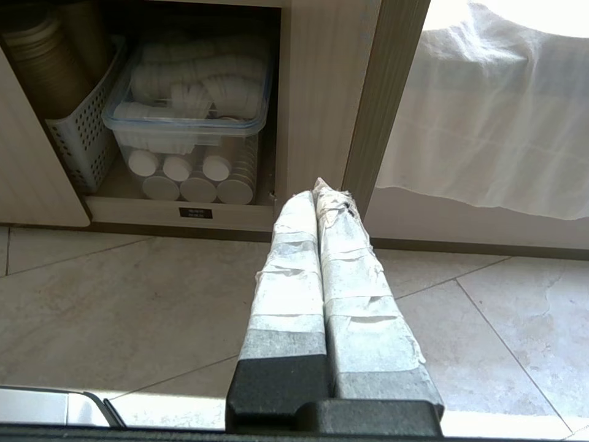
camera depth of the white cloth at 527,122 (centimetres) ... 61.7
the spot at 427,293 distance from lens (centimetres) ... 83.9
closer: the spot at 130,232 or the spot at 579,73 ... spot at 579,73
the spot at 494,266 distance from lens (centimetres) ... 89.1
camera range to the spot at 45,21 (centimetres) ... 67.0
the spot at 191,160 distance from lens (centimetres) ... 76.6
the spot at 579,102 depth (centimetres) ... 58.9
